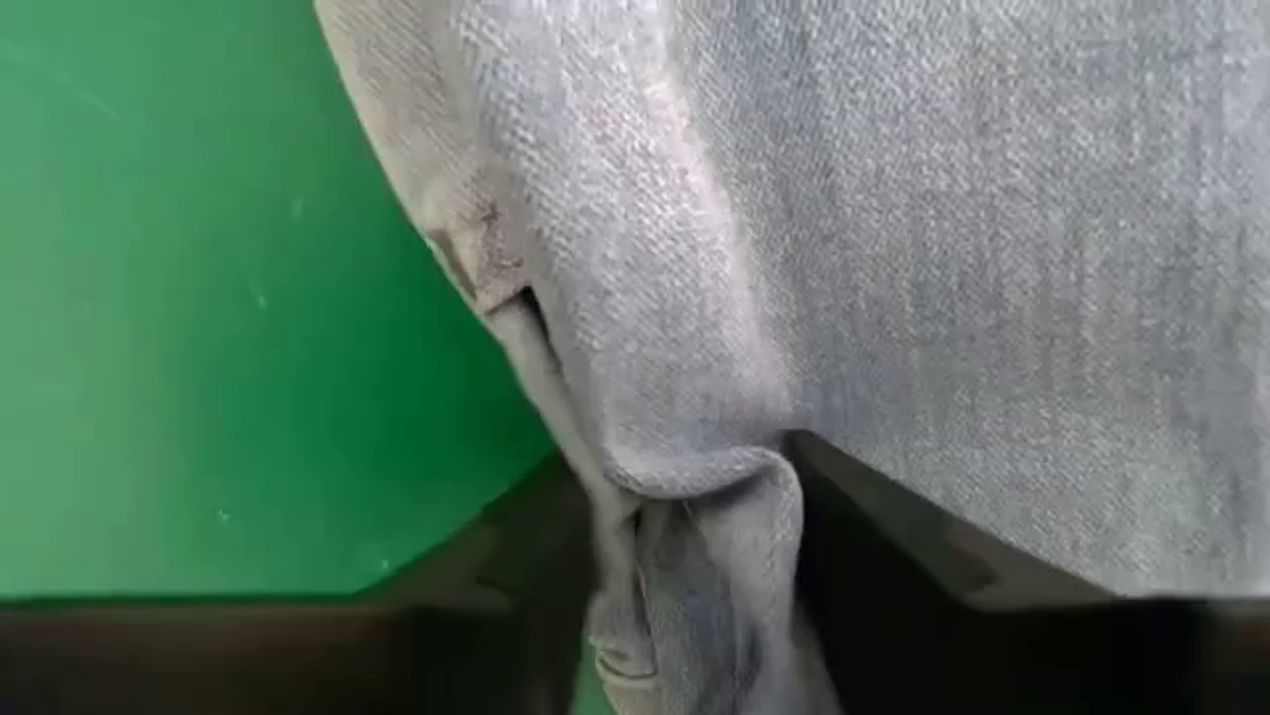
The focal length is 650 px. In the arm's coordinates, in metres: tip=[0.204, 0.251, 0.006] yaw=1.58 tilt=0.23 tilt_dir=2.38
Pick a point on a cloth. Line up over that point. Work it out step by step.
Cloth: pixel (880, 221)
Spot straight below the gripper: (696, 469)
Error right in the picture ~ 0.024 m
Error up in the picture ~ 0.041 m
Picture right, in the arm's axes = (cos(yaw), sin(yaw)) = (cos(1.58), sin(1.58)) = (-0.009, 1.000)
Picture up, in the arm's axes = (-sin(yaw), cos(yaw)) = (-1.000, -0.009)
Move = error right * picture right + error up * picture up = 0.024 * (-0.009, 1.000) + 0.041 * (-1.000, -0.009) = (-0.041, 0.024) m
Target = tip + move = (0.204, 0.251) + (-0.041, 0.024) = (0.163, 0.275) m
Distance to move = sqrt((-0.041)**2 + 0.024**2) = 0.048 m
Lined up already (within 0.02 m)? 0.048 >= 0.02, so no
